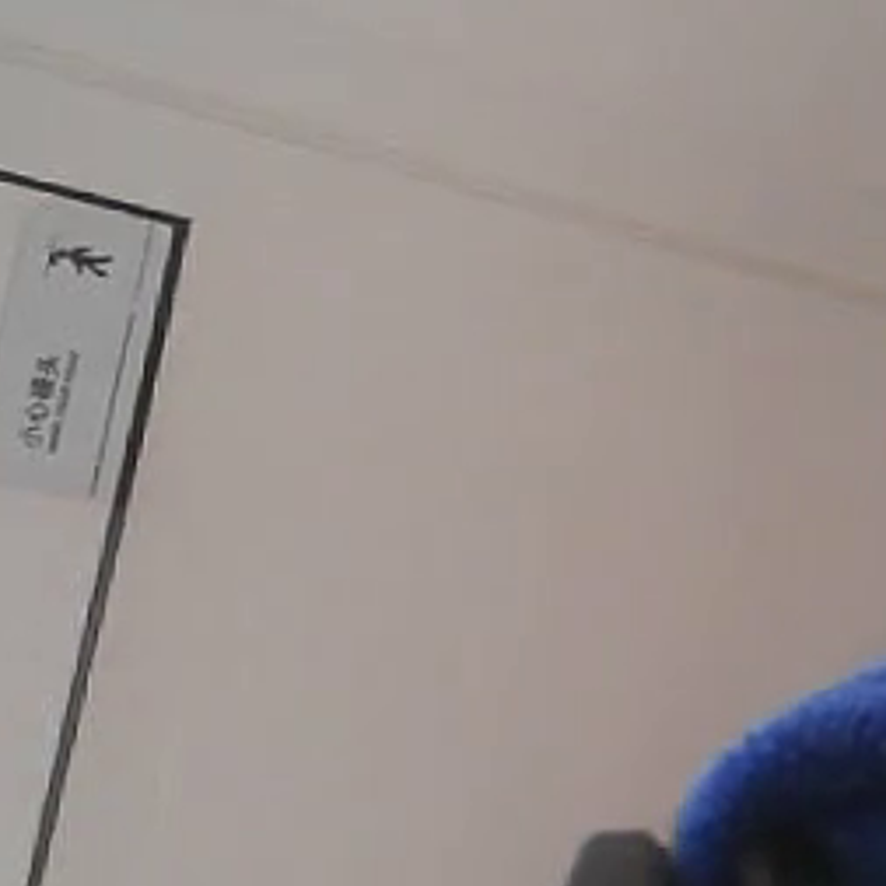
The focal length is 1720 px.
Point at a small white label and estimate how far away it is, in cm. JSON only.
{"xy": [75, 313], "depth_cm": 74.7}
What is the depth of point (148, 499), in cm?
77.3
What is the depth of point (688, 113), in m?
0.829
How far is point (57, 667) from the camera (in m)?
0.759
